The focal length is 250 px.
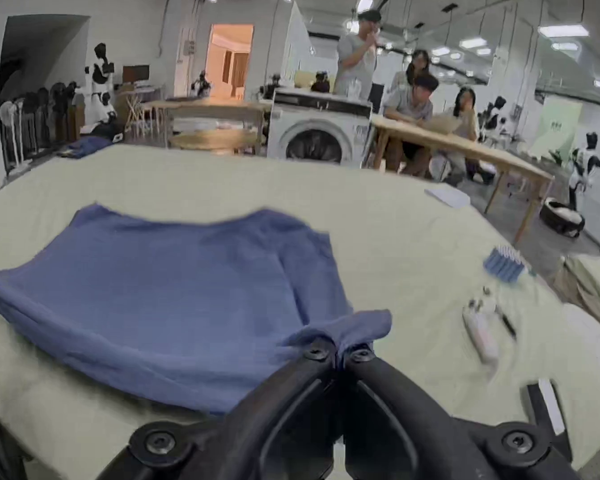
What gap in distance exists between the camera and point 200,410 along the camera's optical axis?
0.23 metres

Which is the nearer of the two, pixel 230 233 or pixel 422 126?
pixel 230 233

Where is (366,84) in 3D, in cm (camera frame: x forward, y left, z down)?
(177.4, -50.8, -127.9)

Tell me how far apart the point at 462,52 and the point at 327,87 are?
499.2 centimetres

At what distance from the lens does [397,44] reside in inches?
249.97

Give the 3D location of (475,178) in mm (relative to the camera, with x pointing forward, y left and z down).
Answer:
(3494, -2929, -1031)

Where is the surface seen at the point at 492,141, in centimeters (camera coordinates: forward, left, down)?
(307.6, -304.7, -158.6)

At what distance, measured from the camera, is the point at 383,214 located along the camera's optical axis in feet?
2.26

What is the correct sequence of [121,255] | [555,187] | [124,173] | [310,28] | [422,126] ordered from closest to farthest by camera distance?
[121,255], [124,173], [422,126], [555,187], [310,28]

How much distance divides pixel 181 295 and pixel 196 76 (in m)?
6.88

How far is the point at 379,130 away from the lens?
1400 millimetres

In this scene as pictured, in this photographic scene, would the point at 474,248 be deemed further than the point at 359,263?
Yes

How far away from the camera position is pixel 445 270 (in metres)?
0.49

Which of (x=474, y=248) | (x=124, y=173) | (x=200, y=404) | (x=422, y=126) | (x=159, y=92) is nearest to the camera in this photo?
(x=200, y=404)

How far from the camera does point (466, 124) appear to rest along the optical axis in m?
1.90

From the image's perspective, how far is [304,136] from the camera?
145.0 centimetres

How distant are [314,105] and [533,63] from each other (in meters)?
6.82

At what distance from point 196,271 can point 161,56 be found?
6570mm

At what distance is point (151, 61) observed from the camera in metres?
4.34

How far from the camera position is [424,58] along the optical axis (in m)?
1.98

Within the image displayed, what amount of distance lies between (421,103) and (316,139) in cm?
121.3

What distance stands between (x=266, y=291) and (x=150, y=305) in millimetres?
186

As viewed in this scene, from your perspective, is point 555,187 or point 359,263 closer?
point 359,263
